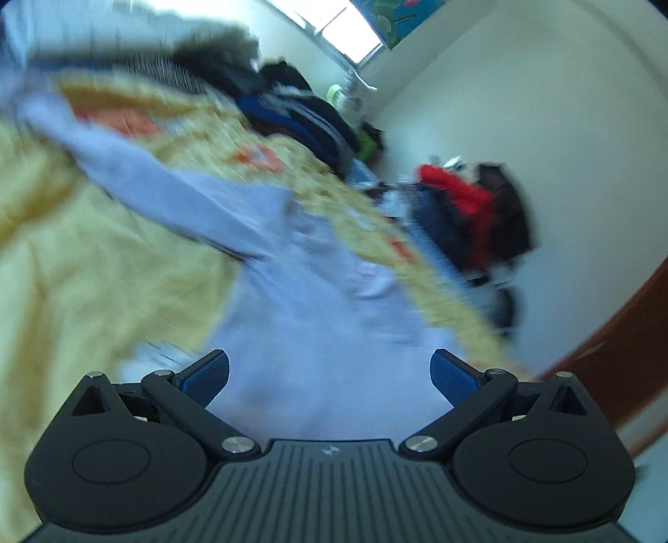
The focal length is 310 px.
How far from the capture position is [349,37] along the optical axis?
5.964ft

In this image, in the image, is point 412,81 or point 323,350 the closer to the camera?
point 323,350

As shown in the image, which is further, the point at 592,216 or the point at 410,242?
the point at 592,216

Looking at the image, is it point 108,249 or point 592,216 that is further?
point 592,216

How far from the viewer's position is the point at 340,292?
0.360 m

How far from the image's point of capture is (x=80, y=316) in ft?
0.443

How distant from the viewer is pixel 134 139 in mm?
282

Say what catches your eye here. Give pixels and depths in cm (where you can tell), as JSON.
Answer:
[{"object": "small pale lilac garment", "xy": [292, 267], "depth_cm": 31.2}, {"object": "yellow bedspread", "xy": [84, 259], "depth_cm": 15.5}, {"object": "window", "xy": [350, 29]}, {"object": "white wall", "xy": [567, 160], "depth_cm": 174.6}]

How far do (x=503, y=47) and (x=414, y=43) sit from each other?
87.0 cm

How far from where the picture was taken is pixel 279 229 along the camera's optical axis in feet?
1.098

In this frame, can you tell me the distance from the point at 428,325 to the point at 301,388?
327 mm

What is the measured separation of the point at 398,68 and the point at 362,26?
0.616 metres

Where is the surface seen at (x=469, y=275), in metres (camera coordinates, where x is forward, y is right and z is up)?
(1.771, 0.842, 0.012)

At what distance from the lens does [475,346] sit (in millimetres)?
636

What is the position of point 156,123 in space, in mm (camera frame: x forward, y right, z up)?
(339, -238, 211)

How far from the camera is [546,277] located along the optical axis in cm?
190.8

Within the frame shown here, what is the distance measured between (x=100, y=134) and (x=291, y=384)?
0.295 m

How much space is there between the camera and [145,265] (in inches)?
7.60
